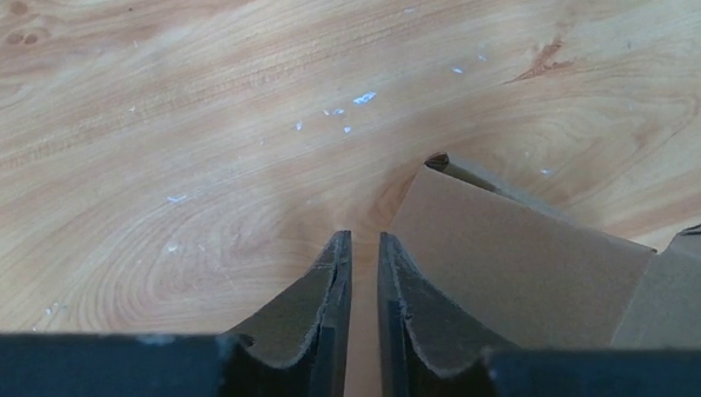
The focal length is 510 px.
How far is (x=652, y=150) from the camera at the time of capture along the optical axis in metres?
0.206

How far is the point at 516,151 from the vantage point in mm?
200

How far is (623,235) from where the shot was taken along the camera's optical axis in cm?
20.7

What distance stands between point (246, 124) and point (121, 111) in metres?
0.044

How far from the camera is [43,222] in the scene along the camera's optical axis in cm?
18.6

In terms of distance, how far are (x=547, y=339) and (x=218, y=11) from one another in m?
0.154

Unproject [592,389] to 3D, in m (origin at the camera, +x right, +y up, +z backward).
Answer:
(0.015, -0.012, -0.031)

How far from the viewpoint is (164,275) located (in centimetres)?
19.1

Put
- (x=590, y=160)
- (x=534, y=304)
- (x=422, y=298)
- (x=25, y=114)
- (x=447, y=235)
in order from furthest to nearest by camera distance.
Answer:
1. (x=590, y=160)
2. (x=25, y=114)
3. (x=447, y=235)
4. (x=534, y=304)
5. (x=422, y=298)

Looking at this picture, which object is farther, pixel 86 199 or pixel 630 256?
pixel 86 199

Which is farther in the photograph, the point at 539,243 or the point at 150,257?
the point at 150,257

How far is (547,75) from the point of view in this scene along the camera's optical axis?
0.199 m

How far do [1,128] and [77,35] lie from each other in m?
0.042

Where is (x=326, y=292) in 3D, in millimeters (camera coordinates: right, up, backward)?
(-4, -18, -99)

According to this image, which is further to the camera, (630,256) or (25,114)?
(25,114)

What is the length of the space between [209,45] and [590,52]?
14.9 cm

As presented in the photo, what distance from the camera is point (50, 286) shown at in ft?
0.616

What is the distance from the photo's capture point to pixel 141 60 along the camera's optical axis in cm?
18.4

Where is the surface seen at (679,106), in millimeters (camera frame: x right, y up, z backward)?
(137, 38, -205)

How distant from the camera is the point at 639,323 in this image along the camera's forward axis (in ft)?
0.325

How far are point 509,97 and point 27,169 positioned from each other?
0.181m

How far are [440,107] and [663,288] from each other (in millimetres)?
114

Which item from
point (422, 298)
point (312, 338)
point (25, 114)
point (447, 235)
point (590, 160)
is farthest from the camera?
point (590, 160)
